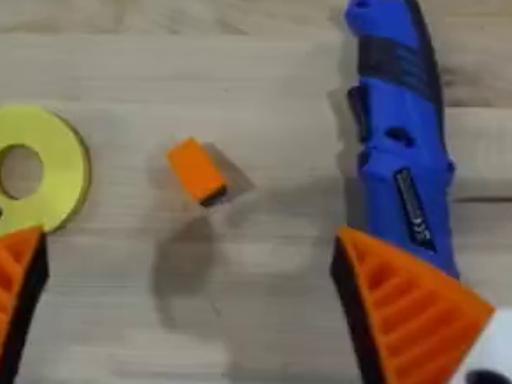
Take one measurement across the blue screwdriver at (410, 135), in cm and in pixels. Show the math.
Actual size ~ 4.9 cm
Opposite edges: (359, 137), (444, 134)
Apparent size = sqrt((444 - 359)**2 + (137 - 134)**2) = 85 px
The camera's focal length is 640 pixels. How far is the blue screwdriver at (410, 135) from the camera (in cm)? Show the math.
Distance from the camera = focal length * actual size / apparent size = 640 * 4.9 / 85 = 36.9 cm
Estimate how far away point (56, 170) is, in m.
0.419
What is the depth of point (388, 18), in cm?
38.6
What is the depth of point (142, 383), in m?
0.423
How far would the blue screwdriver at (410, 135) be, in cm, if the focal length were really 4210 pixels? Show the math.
Distance from the camera = focal length * actual size / apparent size = 4210 * 4.9 / 85 = 242.7 cm
